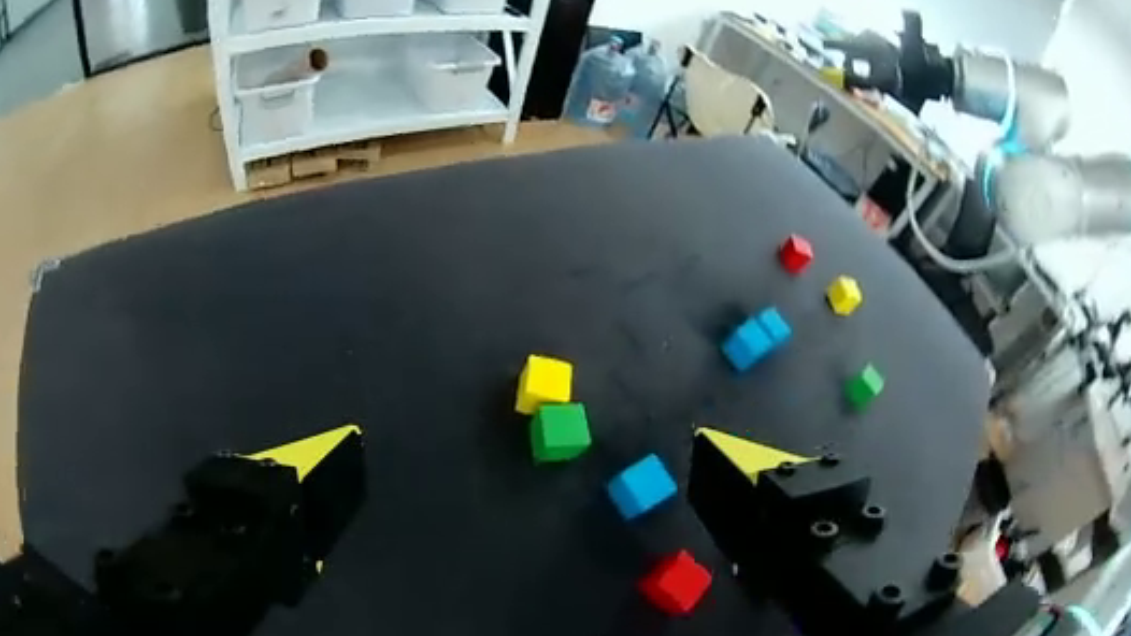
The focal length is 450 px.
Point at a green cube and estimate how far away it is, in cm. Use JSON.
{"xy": [560, 437], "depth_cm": 26.8}
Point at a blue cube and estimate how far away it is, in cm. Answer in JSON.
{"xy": [641, 486], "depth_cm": 25.4}
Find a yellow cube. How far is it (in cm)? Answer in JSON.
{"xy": [545, 379], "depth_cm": 29.5}
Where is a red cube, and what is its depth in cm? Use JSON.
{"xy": [680, 581], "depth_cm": 21.2}
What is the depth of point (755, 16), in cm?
241.5
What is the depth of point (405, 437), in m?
0.274
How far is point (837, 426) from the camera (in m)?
0.345
